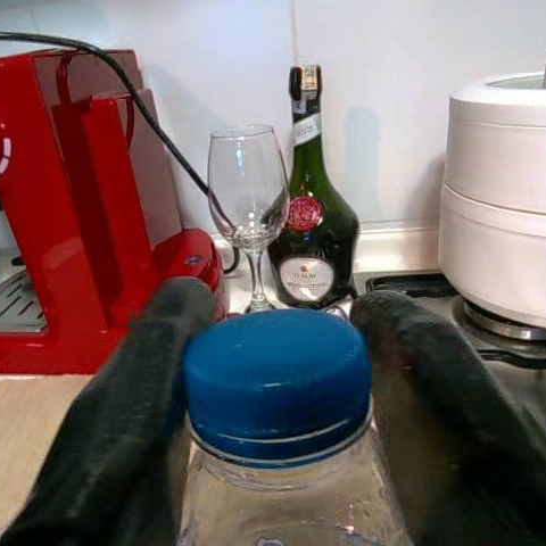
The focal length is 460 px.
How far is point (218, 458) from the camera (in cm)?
7.3
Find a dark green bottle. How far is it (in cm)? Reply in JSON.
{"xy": [309, 222], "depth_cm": 45.1}
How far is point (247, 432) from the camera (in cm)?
6.8
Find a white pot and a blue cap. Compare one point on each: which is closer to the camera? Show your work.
White pot: at (527, 217), depth ≈ 31.1 cm
Blue cap: at (276, 382), depth ≈ 6.6 cm
Comparison: 6.6 < 31.1
Closer to the camera: blue cap
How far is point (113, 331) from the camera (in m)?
0.412
